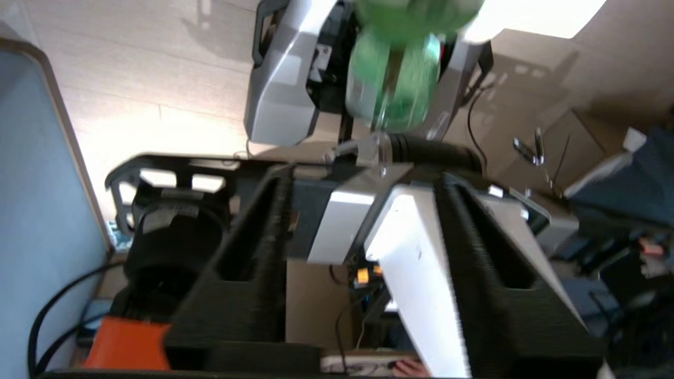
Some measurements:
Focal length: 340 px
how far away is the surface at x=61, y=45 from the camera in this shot 895 mm.
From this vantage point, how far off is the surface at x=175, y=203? 346 mm.
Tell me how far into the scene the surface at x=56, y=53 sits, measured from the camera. 912 mm.
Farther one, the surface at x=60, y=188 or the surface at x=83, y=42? The surface at x=60, y=188.
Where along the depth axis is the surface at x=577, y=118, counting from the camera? 1199 mm.
